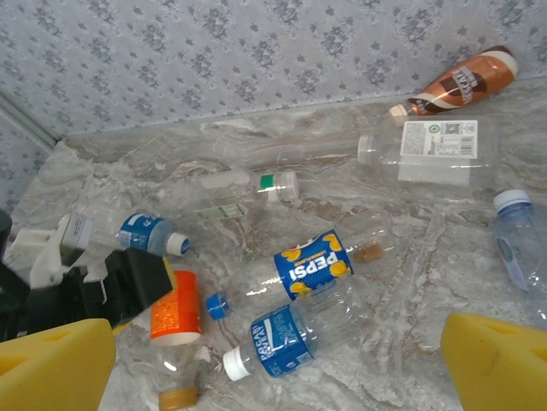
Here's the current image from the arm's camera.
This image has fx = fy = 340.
1. Holding the gripper still, which way must the white cap located at [234, 367] be shifted, left or right as the camera sees it, to end up at the gripper? Return JSON.
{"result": "right"}
2. If a vertical line through the gripper splits the frame and I delete the piece lacking the white cap located at [234, 367], is it the left or right piece that gets deleted? Return JSON.
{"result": "right"}
